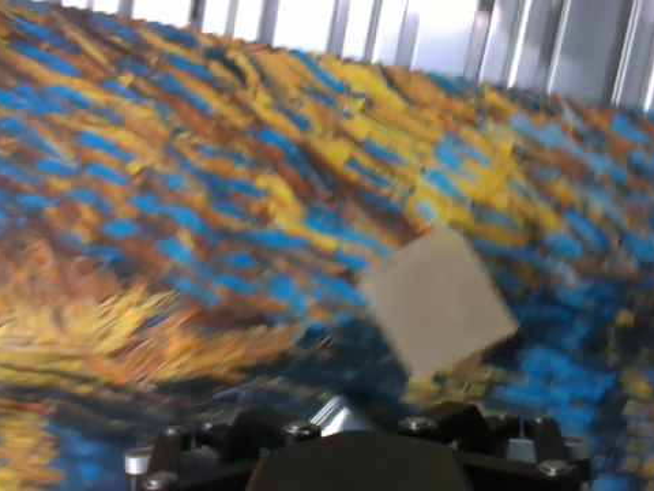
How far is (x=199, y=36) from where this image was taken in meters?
0.35

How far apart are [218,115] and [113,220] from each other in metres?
0.09

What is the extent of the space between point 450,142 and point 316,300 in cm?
12.2

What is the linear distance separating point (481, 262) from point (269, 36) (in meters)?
0.18

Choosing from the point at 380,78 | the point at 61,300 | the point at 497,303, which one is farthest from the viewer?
the point at 61,300

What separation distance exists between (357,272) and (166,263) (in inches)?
4.42

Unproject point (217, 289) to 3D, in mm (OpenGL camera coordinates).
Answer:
(-64, -26, -368)

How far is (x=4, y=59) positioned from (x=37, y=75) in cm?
1.9

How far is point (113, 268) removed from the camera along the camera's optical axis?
373 mm

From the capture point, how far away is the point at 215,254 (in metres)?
0.37

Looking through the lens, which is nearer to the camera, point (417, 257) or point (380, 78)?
point (417, 257)

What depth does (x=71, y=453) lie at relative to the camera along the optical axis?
1.277 ft

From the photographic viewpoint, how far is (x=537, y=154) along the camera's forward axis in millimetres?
349

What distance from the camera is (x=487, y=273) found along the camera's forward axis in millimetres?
360

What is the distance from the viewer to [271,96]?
354 mm

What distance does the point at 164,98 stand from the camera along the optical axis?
14.04 inches

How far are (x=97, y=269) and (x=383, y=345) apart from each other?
6.88 inches

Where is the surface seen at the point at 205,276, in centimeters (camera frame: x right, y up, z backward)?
(-7.1, -1.8, -36.8)

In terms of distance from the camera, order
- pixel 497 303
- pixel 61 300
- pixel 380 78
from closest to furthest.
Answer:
pixel 497 303 → pixel 380 78 → pixel 61 300

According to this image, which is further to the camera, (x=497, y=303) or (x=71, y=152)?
(x=71, y=152)

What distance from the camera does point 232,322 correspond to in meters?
0.37

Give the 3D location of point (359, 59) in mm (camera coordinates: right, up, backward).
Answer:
(18, 105, -348)
